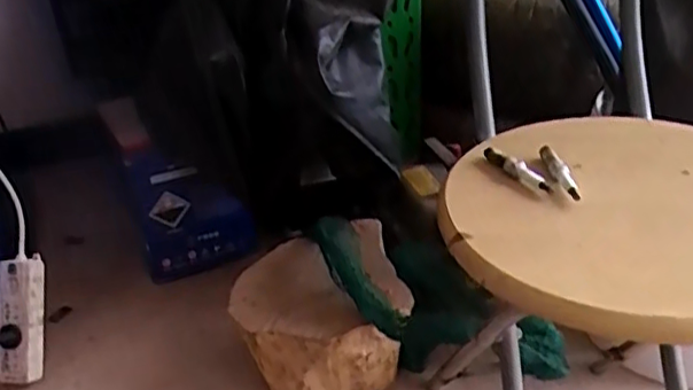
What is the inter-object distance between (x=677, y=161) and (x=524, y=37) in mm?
595

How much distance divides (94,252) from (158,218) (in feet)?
0.80

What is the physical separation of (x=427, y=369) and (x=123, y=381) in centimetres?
42.2

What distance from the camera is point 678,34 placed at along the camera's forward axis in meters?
0.75

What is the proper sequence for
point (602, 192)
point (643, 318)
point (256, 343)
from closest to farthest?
point (643, 318)
point (602, 192)
point (256, 343)

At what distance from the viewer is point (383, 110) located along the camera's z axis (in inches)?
41.48

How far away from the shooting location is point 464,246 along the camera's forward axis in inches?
19.79

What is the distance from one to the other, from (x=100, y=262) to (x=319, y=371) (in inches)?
24.40

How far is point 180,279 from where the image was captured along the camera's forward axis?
3.847 ft

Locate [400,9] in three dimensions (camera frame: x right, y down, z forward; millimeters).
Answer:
(86, -292, 1083)

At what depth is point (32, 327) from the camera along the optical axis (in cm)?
94.1

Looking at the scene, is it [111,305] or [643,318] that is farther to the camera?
[111,305]

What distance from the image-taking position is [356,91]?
3.353 ft

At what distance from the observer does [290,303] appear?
853 mm

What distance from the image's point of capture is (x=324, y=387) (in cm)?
86.7

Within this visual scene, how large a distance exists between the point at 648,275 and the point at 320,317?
44.4cm

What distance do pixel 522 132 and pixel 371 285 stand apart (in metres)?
0.29

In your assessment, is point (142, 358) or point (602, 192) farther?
point (142, 358)

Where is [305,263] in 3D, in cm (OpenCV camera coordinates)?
(-5.3, 8.9, 90.0)

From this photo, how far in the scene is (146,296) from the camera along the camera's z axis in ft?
3.83

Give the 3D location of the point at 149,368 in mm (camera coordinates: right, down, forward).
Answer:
(-279, 247, 976)

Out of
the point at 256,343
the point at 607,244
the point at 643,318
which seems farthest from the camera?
the point at 256,343

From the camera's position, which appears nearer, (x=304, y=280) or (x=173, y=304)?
(x=304, y=280)
